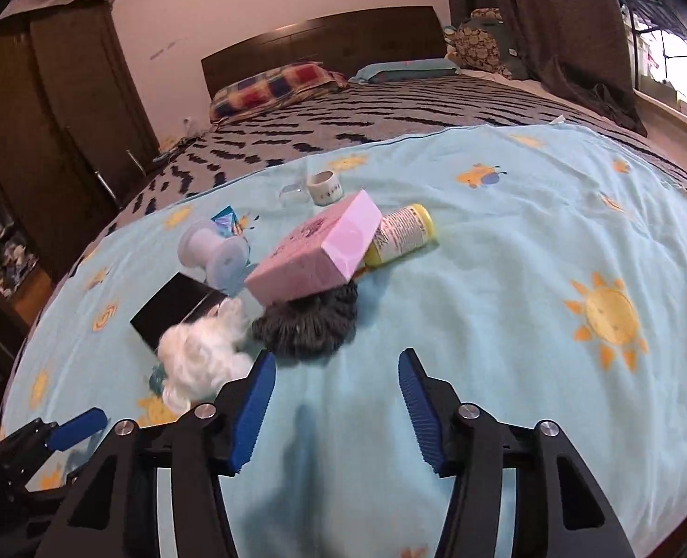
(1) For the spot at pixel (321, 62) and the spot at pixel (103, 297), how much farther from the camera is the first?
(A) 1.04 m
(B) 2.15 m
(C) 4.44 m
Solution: (A) 1.04 m
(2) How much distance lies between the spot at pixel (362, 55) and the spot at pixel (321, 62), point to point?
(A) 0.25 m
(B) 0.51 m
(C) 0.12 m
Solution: (A) 0.25 m
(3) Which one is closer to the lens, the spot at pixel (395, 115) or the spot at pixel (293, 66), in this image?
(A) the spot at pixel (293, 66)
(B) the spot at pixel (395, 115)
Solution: (B) the spot at pixel (395, 115)
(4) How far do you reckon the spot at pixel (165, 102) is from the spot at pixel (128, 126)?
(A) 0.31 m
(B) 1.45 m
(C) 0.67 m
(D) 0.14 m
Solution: (A) 0.31 m
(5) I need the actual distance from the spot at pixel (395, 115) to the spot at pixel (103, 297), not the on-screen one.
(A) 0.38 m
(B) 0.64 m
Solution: (B) 0.64 m
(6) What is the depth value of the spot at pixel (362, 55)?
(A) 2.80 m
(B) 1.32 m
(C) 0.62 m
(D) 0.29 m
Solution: (B) 1.32 m
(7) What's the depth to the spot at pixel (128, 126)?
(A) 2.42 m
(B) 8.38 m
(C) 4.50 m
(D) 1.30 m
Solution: (D) 1.30 m
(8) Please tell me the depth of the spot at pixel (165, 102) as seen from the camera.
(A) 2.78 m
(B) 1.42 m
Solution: (B) 1.42 m
